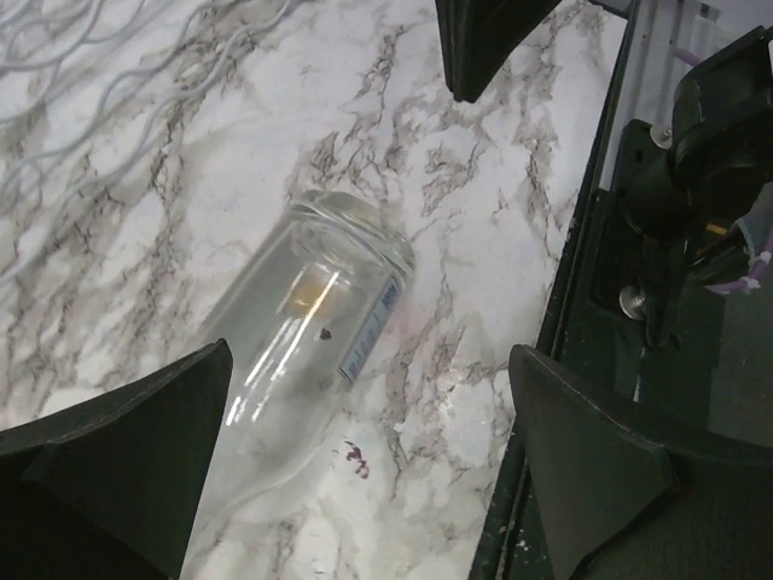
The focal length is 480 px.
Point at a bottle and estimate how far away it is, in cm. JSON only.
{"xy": [302, 317], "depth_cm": 32.2}
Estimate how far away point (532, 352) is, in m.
0.135
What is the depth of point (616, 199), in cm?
40.9
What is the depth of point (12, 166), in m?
0.325
